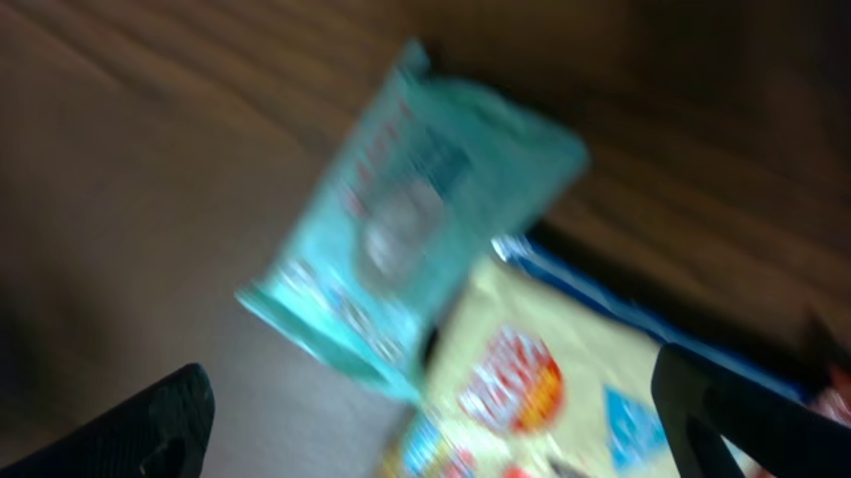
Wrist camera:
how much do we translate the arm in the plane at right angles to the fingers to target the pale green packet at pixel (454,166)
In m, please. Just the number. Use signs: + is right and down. [+0.011, -0.032]
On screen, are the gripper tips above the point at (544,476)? yes
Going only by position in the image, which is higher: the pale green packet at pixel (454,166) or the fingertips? the pale green packet at pixel (454,166)
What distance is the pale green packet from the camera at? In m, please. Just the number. 0.146
